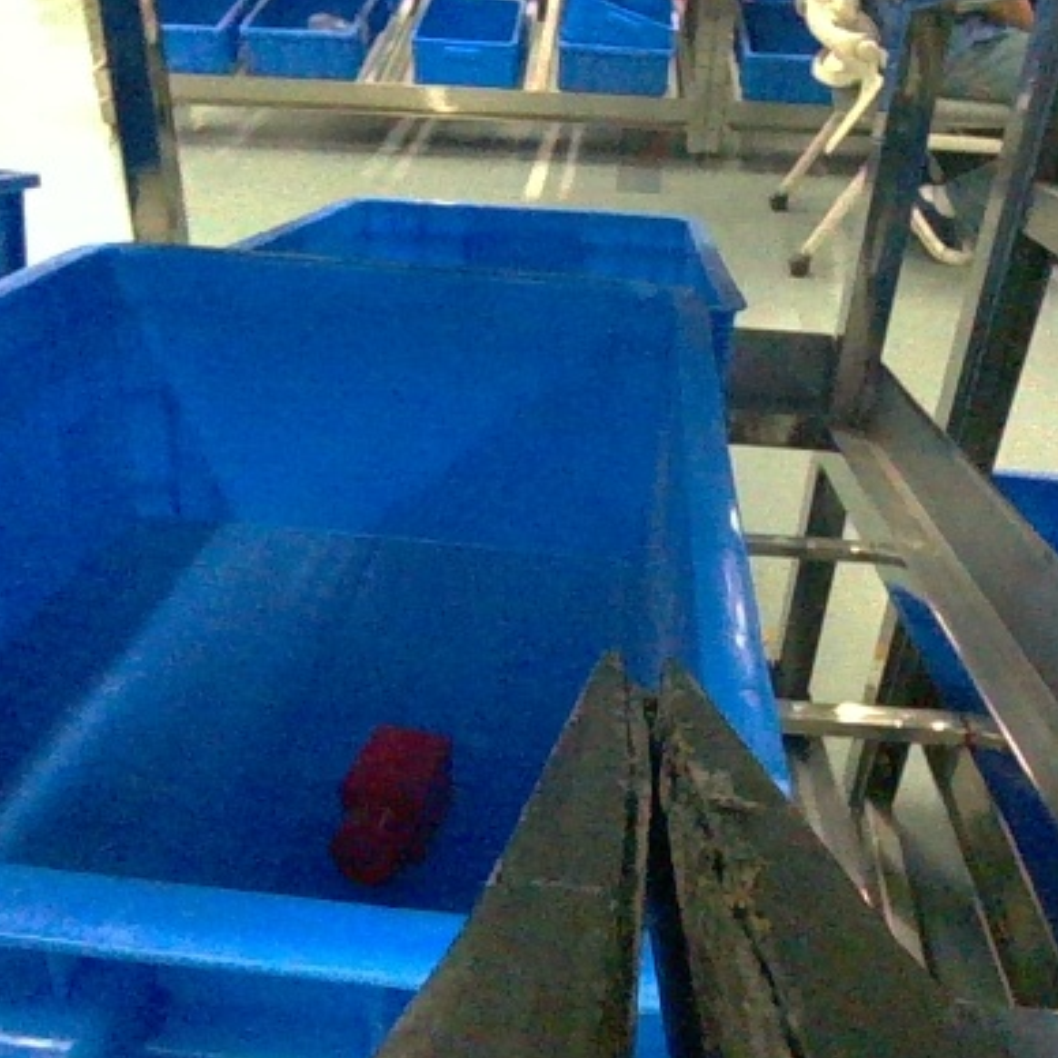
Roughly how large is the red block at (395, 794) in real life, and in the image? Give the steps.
Physical size ≈ 5.9 cm
Edges: (378, 886), (408, 730)
Size in pixels = √((408 - 378)² + (886 - 730)²) = 159 px
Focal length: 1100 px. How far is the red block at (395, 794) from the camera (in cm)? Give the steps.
Distance from the camera = focal length · physical size / size in pixels = 1100 · 5.9 / 159 = 40.8 cm
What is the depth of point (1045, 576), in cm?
61.0
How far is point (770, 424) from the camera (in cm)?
102.2
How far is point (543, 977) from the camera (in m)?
0.064
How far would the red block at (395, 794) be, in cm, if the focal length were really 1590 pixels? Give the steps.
Distance from the camera = focal length · physical size / size in pixels = 1590 · 5.9 / 159 = 59.0 cm
